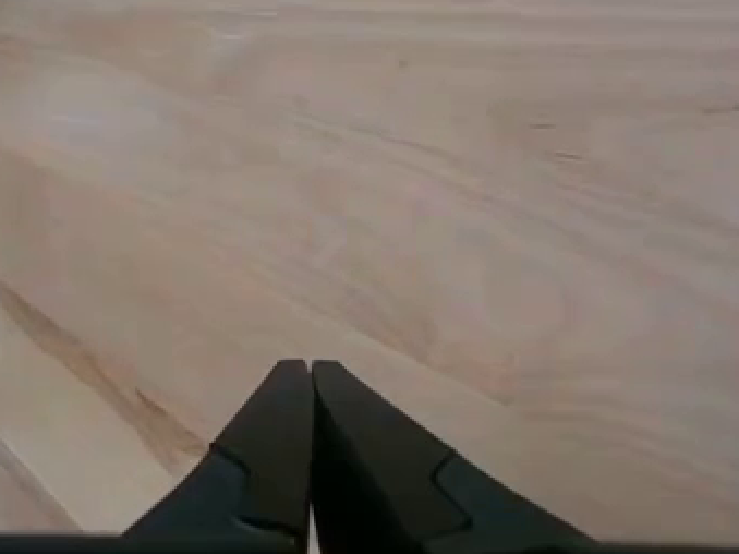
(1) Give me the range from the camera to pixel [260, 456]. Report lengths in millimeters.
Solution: The camera is 71 millimeters from pixel [260, 456].
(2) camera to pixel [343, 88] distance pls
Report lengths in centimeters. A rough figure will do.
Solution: The camera is 19 centimeters from pixel [343, 88].
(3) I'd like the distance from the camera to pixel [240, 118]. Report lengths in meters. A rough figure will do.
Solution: That's 0.21 meters.
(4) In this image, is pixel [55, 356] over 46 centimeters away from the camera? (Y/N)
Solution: N
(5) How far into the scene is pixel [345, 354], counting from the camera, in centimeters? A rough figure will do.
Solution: About 17 centimeters.
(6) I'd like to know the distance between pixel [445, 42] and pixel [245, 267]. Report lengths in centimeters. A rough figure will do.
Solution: Looks like 8 centimeters.
